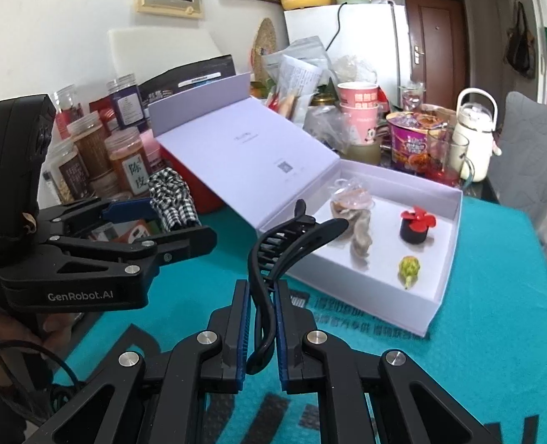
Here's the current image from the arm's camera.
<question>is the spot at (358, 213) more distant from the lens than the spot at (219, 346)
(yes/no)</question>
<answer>Yes</answer>
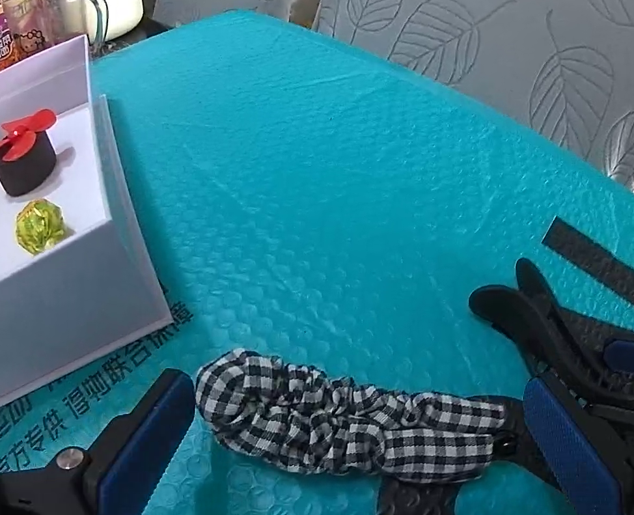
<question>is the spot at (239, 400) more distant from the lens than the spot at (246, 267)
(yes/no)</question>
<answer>No</answer>
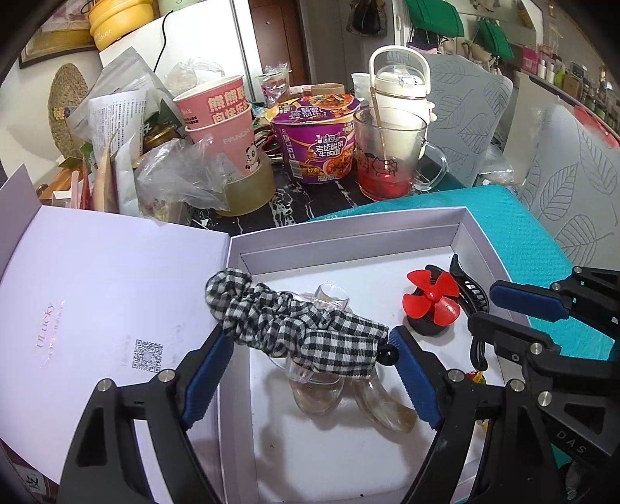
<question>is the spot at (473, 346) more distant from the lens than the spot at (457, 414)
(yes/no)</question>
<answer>Yes</answer>
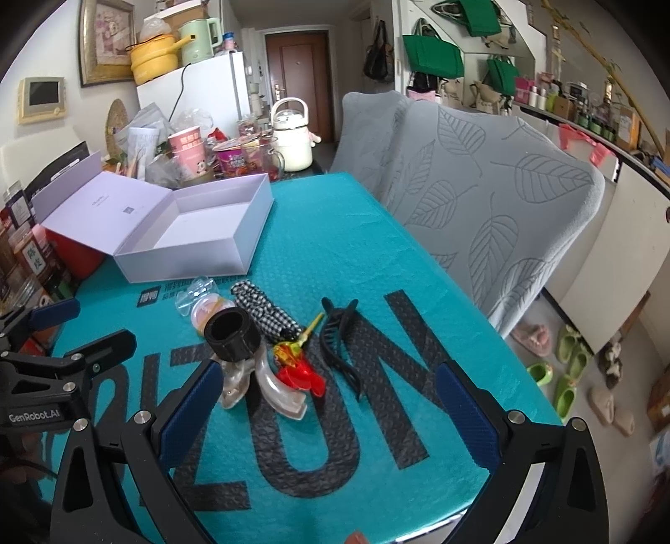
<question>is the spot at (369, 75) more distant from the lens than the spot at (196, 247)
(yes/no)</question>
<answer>Yes</answer>
